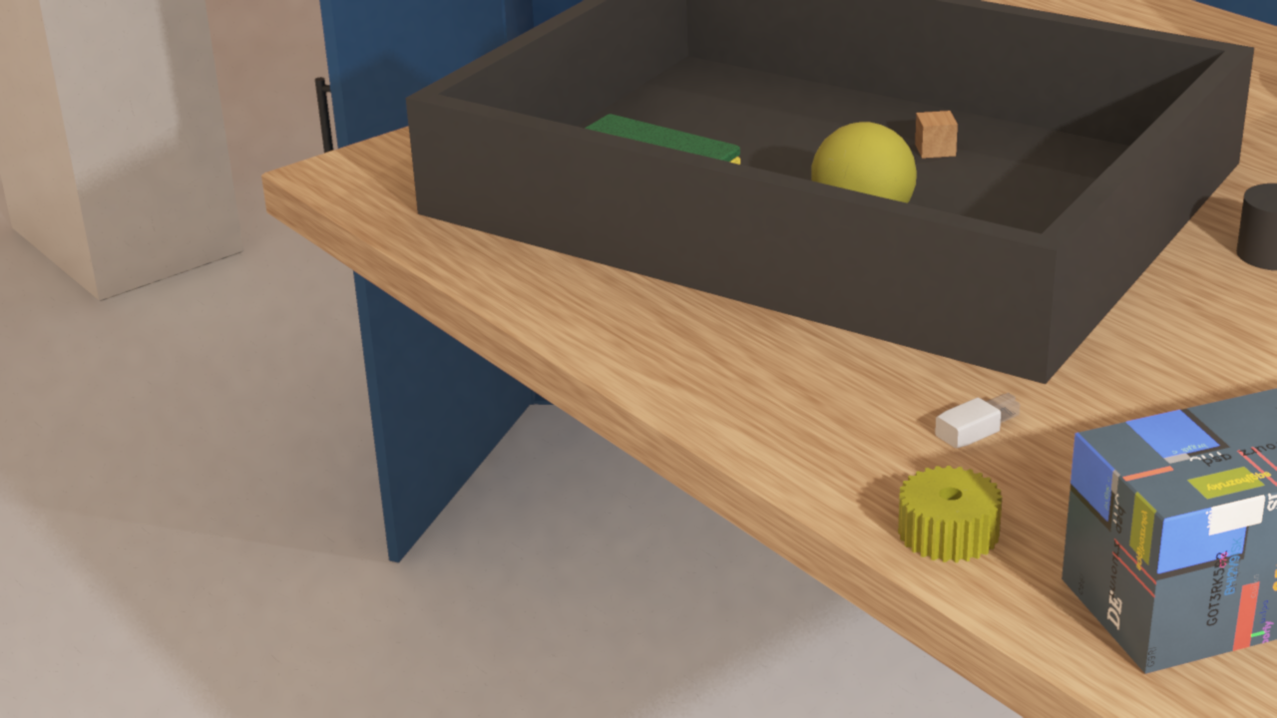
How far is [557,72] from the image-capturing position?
1228 millimetres

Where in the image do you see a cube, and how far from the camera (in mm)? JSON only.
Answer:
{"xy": [936, 134], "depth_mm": 1193}

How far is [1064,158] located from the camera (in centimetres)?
119.3

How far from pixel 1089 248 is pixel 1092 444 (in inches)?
8.48

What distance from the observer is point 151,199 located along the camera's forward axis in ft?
9.779

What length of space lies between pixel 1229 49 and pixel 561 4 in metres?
1.550

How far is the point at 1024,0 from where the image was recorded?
1441 millimetres

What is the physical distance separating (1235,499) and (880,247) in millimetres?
285

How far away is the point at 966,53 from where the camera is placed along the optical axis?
123.9cm

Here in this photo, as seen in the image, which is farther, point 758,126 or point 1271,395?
point 758,126

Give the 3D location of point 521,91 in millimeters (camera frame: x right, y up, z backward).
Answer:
(-72, 165, -1200)

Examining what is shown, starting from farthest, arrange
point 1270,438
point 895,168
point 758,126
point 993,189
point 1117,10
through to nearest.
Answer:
point 1117,10 > point 758,126 > point 993,189 > point 895,168 > point 1270,438

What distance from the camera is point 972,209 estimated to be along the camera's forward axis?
1.135 metres

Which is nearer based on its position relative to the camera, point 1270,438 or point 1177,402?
point 1270,438

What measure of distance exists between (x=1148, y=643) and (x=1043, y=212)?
413 mm

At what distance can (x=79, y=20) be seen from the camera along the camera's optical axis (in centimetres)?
279.6

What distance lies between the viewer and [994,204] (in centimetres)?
114.0

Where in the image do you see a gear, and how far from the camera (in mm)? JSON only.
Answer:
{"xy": [950, 514], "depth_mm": 840}

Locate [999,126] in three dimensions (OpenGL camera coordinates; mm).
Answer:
(230, 148, -1238)
